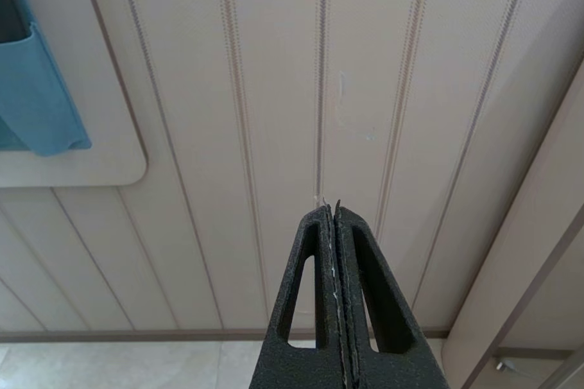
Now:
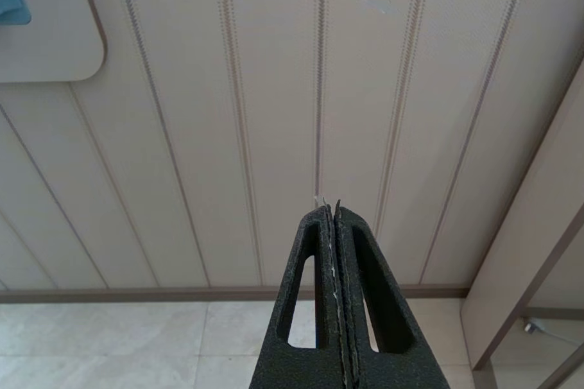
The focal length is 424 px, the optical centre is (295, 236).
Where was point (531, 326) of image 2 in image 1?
[502, 365]
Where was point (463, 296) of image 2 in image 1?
[444, 337]
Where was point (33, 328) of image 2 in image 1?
[70, 366]
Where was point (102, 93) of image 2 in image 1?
[142, 191]
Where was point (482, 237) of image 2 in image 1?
[457, 293]
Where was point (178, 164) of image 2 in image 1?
[200, 239]
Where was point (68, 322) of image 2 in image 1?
[101, 360]
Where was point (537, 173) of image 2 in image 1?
[498, 252]
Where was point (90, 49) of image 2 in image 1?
[135, 164]
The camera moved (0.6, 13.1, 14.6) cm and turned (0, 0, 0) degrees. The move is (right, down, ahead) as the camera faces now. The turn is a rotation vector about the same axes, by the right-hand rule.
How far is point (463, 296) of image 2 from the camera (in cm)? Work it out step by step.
In image 1: (444, 337)
Lens distortion: small
With the camera's turn undone = (444, 337) rotated by (0, 0, 0) degrees = (444, 337)
Disparity in y = 337 − 296 = 41 px
Pixels from centre = 337 − 236 = 101 px
Depth = (focal length × move down − pixels from centre × move ahead) ÷ disparity = (424 × 13.1 − 101 × 14.6) ÷ 41 = (5554.4 − 1474.6) ÷ 41 = 4079.8 ÷ 41 = 99.5 cm
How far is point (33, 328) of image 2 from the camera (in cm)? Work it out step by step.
In image 1: (70, 366)
Lens distortion: small
With the camera's turn undone = (70, 366) rotated by (0, 0, 0) degrees = (70, 366)
Disparity in y = 366 − 328 = 38 px
Pixels from centre = 366 − 236 = 130 px
Depth = (focal length × move down − pixels from centre × move ahead) ÷ disparity = (424 × 13.1 − 130 × 14.6) ÷ 38 = (5554.4 − 1898) ÷ 38 = 3656.4 ÷ 38 = 96.2 cm
